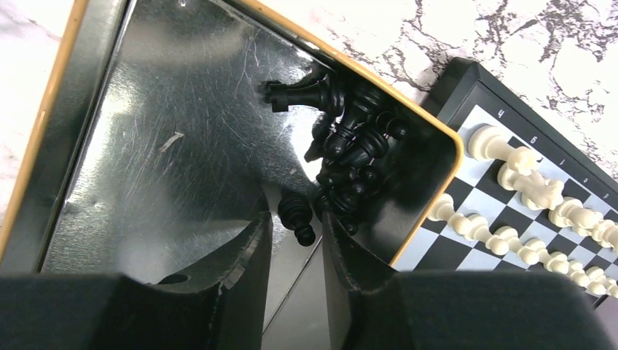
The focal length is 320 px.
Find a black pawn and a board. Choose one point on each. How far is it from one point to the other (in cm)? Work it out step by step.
Black pawn: pixel (294, 211), depth ≈ 14.9 cm
Board: pixel (473, 102), depth ≈ 14.1 cm
Difference in the image plane ≈ 9.5 cm
Depth difference = 14.9 − 14.1 = 0.8 cm
Total distance = √(difference in the image plane² + depth difference²) = √(9.5² + 0.8²) = 9.5 cm
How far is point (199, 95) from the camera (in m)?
0.119
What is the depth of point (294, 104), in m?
0.124
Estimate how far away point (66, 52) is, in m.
0.064
